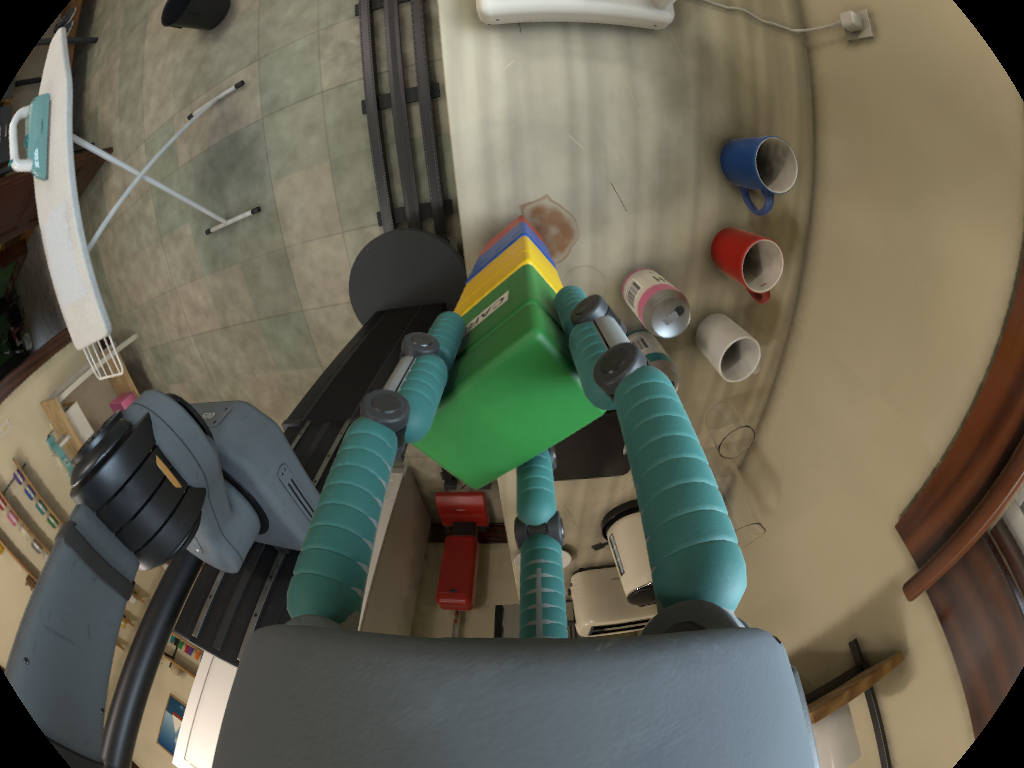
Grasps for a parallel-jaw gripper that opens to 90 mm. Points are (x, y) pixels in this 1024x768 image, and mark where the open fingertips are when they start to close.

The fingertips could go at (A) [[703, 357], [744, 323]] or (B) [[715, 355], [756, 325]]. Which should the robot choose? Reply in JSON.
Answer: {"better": "A", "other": "finger_hits_object"}

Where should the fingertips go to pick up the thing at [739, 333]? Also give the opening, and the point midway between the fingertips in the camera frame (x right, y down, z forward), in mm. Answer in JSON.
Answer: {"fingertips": [[705, 364], [740, 320]], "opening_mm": 89, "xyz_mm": [324, -64, 472]}

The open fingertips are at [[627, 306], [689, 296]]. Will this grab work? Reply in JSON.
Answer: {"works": true}

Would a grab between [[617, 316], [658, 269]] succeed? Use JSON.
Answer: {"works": false, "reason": "slips"}

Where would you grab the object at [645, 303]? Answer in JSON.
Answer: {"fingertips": [[636, 329], [682, 283]]}

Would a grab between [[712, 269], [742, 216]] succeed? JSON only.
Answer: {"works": false, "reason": "slips"}

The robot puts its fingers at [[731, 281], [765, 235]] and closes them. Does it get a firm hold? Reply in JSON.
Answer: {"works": true}

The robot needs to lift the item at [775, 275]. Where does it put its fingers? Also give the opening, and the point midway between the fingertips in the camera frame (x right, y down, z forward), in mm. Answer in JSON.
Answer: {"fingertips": [[736, 285], [765, 234]], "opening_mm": 90, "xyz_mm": [339, -175, 398]}

